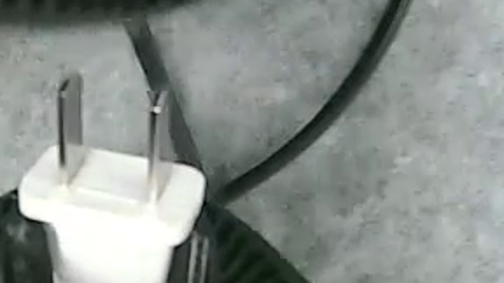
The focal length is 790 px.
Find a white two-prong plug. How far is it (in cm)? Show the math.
Pixel: (114, 208)
Opposite edges: (19, 197), (169, 254)
Size in the image = √((169 - 19)² + (254 - 197)²) = 160 px
Physical size ≈ 2.3 cm
Distance = focal length × physical size / size in the image = 790 × 2.3 / 160 = 11.4 cm
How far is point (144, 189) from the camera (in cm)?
11.4
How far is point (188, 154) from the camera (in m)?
0.19
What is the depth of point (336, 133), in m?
0.20
